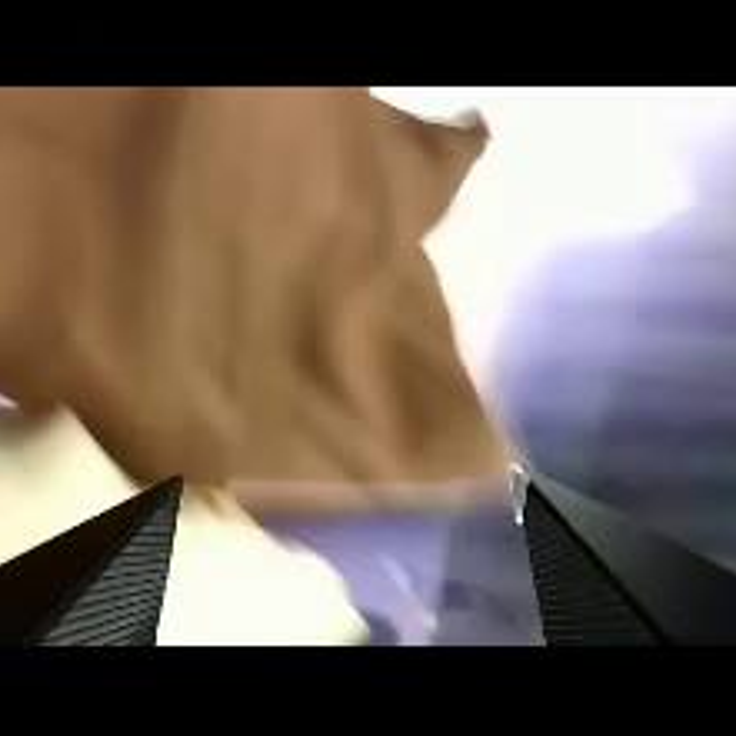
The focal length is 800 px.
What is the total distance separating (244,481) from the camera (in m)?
0.32

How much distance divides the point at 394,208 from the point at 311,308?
0.05 m

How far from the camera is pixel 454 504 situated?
0.35m

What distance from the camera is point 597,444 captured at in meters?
0.37

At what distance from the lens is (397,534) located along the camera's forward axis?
13.60 inches

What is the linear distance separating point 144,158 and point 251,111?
0.04m

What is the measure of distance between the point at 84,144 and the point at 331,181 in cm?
9.0

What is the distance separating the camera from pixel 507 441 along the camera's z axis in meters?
0.35

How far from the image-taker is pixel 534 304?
34.4 centimetres

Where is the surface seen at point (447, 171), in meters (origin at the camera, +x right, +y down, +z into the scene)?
(0.032, -0.078, 0.320)

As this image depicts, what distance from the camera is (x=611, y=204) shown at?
1.137ft

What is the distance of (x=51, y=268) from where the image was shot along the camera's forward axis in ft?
0.94

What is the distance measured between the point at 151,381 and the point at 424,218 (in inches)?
4.92

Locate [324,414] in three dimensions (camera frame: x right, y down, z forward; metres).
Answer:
(-0.018, 0.019, 0.325)

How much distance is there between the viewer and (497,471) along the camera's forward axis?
35.3 cm

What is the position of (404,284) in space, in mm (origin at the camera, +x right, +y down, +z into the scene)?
(15, -34, 324)

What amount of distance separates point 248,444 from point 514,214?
14.5 cm

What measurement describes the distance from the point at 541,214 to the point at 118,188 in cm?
17.0
